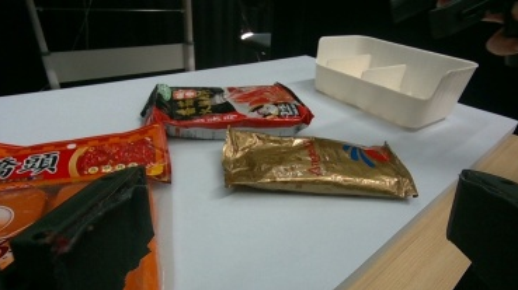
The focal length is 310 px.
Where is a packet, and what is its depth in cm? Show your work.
Position in the image: (313, 164)
Edge pixels: (221, 157), (408, 170)
Size in pixels = √((408 − 221)² + (170 − 157)²) = 187 px
Actual size ≈ 19.2 cm
Depth = focal length × actual size / size in pixels = 310 × 19.2 / 187 = 31.8 cm
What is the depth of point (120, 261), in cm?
7.0
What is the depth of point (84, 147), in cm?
30.6
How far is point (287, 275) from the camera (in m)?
0.215
